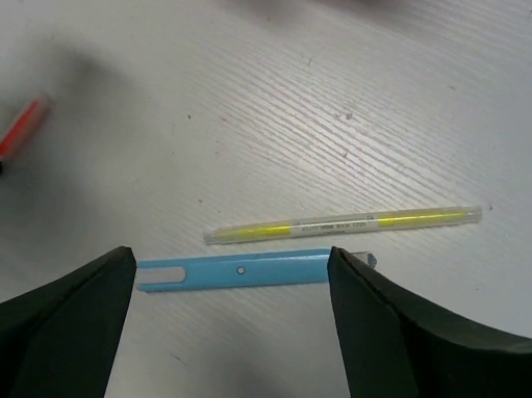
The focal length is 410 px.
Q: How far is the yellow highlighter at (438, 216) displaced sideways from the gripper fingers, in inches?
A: 4.2 in to the right
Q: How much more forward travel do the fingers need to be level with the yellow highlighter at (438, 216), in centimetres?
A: 5.4 cm
